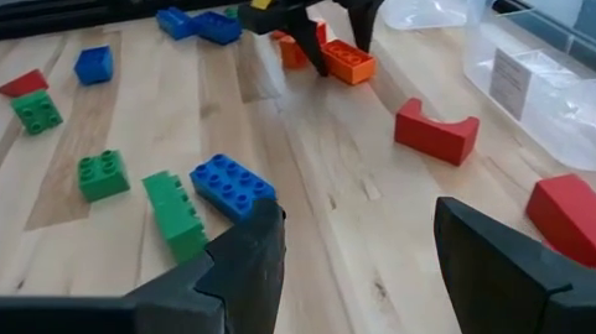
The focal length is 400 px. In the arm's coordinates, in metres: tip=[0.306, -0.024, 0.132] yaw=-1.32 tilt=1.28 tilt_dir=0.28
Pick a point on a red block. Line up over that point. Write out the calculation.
Red block: at (587, 233)
Spot straight below the gripper: below the picture
Gap right in the picture ≈ 0.137 m
Gap up in the picture ≈ 0.079 m
Picture right, in the arm's axes = (cos(yaw), sin(yaw)) = (cos(-1.32), sin(-1.32)) = (0.248, -0.969)
Picture up, in the arm's axes = (-sin(yaw), cos(yaw)) = (0.969, 0.248)
Move = gap right * picture right + gap up * picture up = 0.137 * (0.248, -0.969) + 0.079 * (0.969, 0.248) = (0.111, -0.113) m
Goal = tip + move = (0.306, -0.024) + (0.111, -0.113) = (0.417, -0.137) m
Distance to move = sqrt(0.111^2 + (-0.113)^2) = 0.158 m
Lined up to begin with (within 0.02 m)? 0.158 >= 0.02, so no
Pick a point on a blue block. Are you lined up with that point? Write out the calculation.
Blue block: at (227, 183)
Spot straight below the gripper: below the picture
Gap right in the picture ≈ -0.086 m
Gap up in the picture ≈ 0.140 m
Picture right, in the arm's axes = (cos(yaw), sin(yaw)) = (cos(-1.32), sin(-1.32)) = (0.248, -0.969)
Picture up, in the arm's axes = (-sin(yaw), cos(yaw)) = (0.969, 0.248)
Move = gap right * picture right + gap up * picture up = -0.086 * (0.248, -0.969) + 0.140 * (0.969, 0.248) = (0.114, 0.118) m
Goal = tip + move = (0.306, -0.024) + (0.114, 0.118) = (0.420, 0.094) m
Distance to move = sqrt(0.114^2 + 0.118^2) = 0.164 m
Lined up (within 0.02 m)? 0.164 >= 0.02, so no
